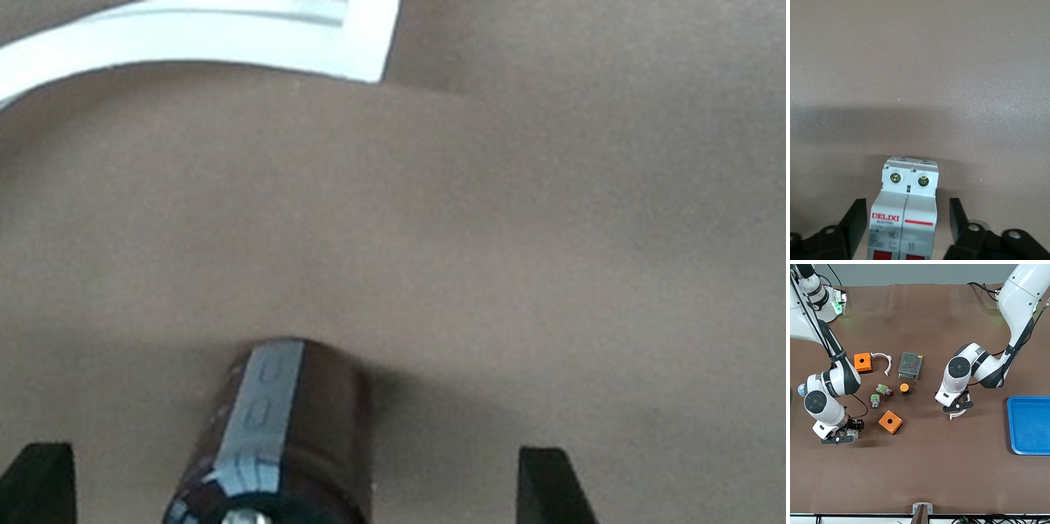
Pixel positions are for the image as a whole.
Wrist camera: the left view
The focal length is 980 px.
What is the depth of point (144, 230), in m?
0.171
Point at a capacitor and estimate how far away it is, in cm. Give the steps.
Position in the image: (267, 495)
Edge pixels: (175, 494), (370, 494)
Size in the image = 370 - 175 = 195 px
Actual size: about 2.7 cm
Distance = focal length * actual size / size in the image = 980 * 2.7 / 195 = 13.6 cm
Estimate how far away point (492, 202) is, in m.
0.168
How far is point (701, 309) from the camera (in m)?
0.171
